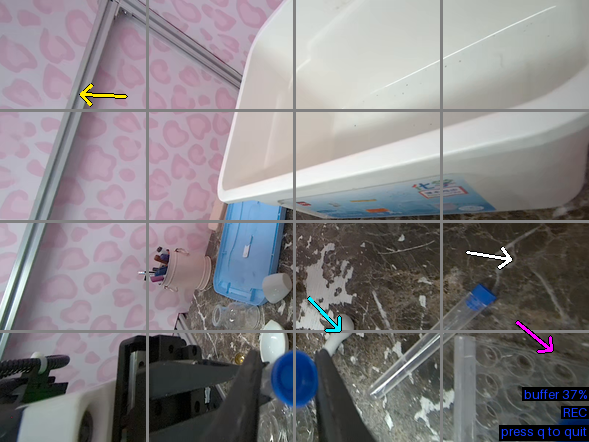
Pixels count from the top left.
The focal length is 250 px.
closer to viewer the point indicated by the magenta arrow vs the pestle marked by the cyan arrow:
point indicated by the magenta arrow
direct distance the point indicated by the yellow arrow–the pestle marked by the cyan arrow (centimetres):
74
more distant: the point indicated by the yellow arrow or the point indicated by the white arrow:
point indicated by the yellow arrow
